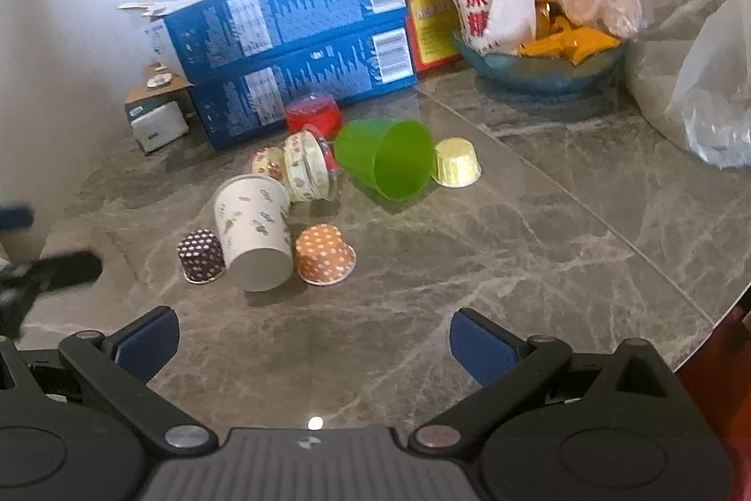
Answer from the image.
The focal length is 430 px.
**If the arm must approach the green plastic cup at 385,157 from the side without crossing over the white paper cup at 254,231 in the image, should it come from the right or left?**
right

**Suppose a robot labels objects in order along a horizontal pass, and the white paper cup at 254,231 gets a later label than the green plastic cup at 385,157. Did it start at the right or left?**
right

